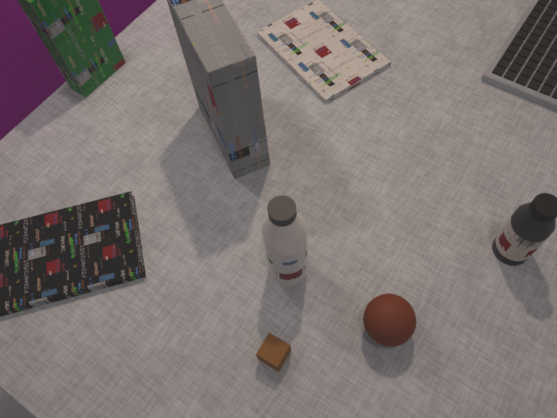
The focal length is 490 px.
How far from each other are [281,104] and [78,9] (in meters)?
0.326

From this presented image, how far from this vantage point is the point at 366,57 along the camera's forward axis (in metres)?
0.807

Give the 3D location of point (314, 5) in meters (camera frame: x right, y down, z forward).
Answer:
(0.065, -0.363, 0.876)

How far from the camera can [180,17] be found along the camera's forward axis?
57.7 centimetres

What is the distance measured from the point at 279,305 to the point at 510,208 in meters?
0.341

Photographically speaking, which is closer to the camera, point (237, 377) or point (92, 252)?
point (237, 377)

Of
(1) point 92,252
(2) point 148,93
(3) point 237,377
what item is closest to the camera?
(3) point 237,377

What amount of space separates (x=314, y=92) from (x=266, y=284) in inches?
13.03

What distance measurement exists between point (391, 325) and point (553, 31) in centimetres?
59.2

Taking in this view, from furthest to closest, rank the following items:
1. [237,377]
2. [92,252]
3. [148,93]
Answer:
[148,93] → [92,252] → [237,377]

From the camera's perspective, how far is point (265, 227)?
1.761 ft

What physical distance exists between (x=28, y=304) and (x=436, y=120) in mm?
626

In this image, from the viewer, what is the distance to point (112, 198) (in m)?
0.697

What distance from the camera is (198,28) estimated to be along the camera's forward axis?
56.7 cm

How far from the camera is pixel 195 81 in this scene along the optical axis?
2.250 feet

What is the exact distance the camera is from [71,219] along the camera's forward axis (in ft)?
2.249

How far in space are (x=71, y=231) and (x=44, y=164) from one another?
14.3 cm

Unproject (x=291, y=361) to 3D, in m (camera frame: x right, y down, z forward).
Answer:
(0.016, 0.182, 0.584)

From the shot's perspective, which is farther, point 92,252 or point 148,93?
point 148,93

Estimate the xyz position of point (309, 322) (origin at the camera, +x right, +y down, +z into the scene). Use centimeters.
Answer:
(3.8, 14.0, 60.6)

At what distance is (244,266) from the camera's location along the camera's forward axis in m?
0.648

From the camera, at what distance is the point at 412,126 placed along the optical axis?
29.25 inches
